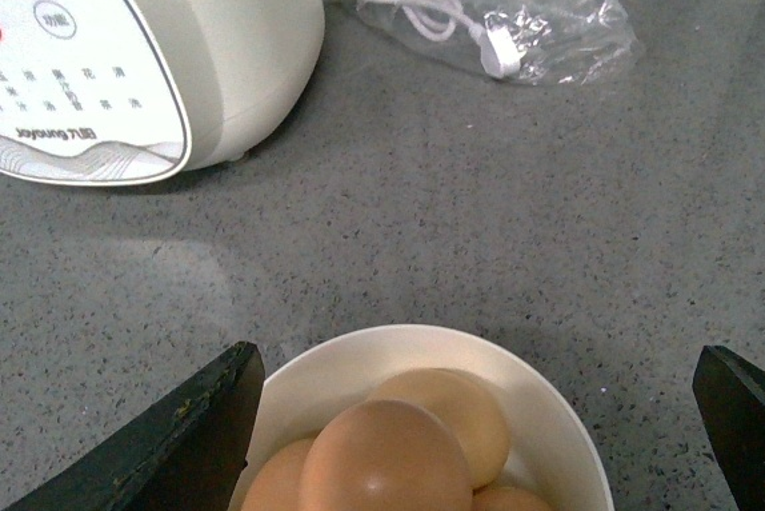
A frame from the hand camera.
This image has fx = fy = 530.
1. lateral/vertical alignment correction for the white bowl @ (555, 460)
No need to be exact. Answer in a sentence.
Centering the claw on the white bowl @ (555, 460) means moving it 0.03 metres right and 0.07 metres down.
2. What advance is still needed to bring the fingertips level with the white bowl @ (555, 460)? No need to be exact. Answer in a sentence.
The fingertips would come level with the white bowl @ (555, 460) after a forward move of 0.03 metres.
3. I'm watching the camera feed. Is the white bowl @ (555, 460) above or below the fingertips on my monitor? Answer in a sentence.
The white bowl @ (555, 460) appears below the fingertips in the image.
